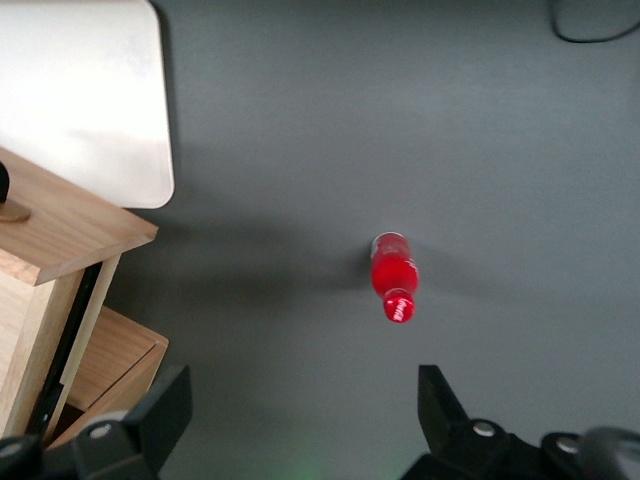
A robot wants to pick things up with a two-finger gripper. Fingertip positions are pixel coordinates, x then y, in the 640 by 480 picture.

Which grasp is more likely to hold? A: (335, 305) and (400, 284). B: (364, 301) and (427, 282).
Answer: B

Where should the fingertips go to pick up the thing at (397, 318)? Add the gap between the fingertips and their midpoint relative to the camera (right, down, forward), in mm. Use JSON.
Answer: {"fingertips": [[366, 291], [428, 291]], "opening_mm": 61, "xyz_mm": [72, 50, 382]}

